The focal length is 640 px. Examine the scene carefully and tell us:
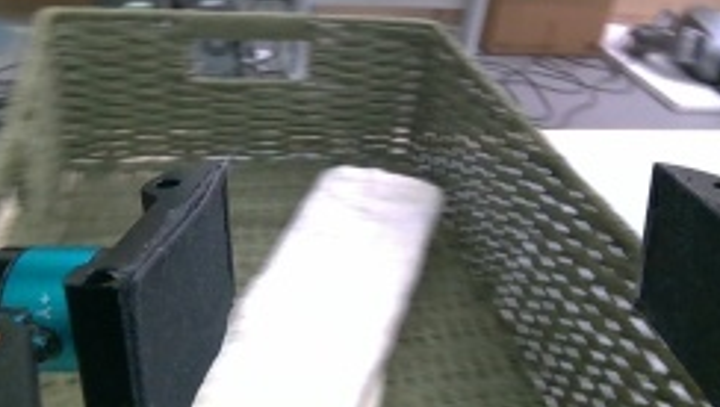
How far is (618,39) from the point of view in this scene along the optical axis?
2772mm

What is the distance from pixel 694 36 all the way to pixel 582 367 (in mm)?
2571

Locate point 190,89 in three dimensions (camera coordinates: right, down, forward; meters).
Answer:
(-0.117, -0.079, 0.442)

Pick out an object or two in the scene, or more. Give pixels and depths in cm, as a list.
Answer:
- basket (237, 92): 45.1 cm
- cloth (326, 308): 34.0 cm

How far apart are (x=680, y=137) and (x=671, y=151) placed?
4.5cm

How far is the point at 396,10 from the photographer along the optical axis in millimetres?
2100

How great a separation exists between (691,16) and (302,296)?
8.845ft

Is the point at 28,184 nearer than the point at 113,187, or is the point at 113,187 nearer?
the point at 28,184

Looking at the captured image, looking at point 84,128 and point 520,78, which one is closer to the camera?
point 84,128

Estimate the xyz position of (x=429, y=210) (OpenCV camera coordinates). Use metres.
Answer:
(0.044, 0.004, 0.404)

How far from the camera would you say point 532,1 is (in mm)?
2469

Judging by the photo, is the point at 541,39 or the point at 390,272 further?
the point at 541,39

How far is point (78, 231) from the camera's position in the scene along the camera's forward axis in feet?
1.318

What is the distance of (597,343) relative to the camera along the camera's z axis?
0.931 ft

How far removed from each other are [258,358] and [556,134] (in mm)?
408

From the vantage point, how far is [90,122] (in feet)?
1.431

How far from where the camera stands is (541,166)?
319mm

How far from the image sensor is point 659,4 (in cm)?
294.6
